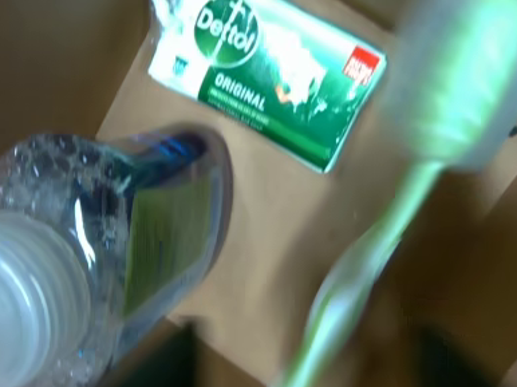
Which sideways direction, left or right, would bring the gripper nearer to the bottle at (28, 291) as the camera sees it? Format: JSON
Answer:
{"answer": "left"}
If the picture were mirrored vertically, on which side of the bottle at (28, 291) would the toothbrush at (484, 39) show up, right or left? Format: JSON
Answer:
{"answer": "right"}
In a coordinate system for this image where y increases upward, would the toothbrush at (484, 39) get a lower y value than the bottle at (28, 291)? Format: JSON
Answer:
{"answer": "no"}
